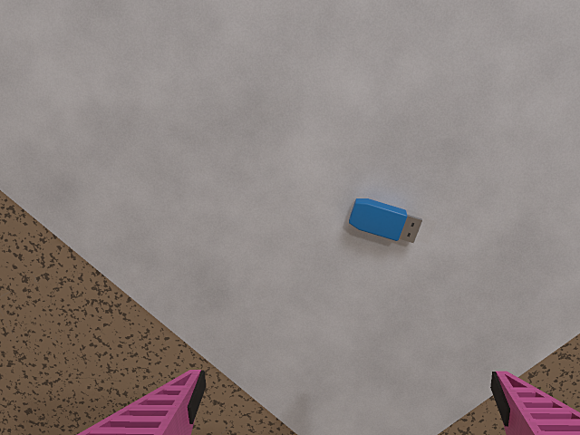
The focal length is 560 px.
- From this vantage point, how far off is the plug seen at <384, 220>, in cm? Leave out the unit.
= 29.6
- In this picture, how far from the camera is point <549, 212>, in cm? Leave out the unit.
= 29.4
- What's the camera depth reading for point <457, 201>, in cm? Leave out the unit.
= 29.8
- is point <262, 190> further away than 50 centimetres from cam
(Y/N)
= N
- What's the range from the camera to point <257, 124>, in cm? Leave out the unit.
= 29.6
- Checking: how far is the plug seen at <384, 220> from point <539, 323>, in cm? Leave out the unit.
= 11.5
- How far is point <186, 147> from me, looking through this camera, in cm? Leave out the unit.
= 30.5
- Depth estimate for point <539, 323>, please. [cm] Leave out the unit.
= 31.7
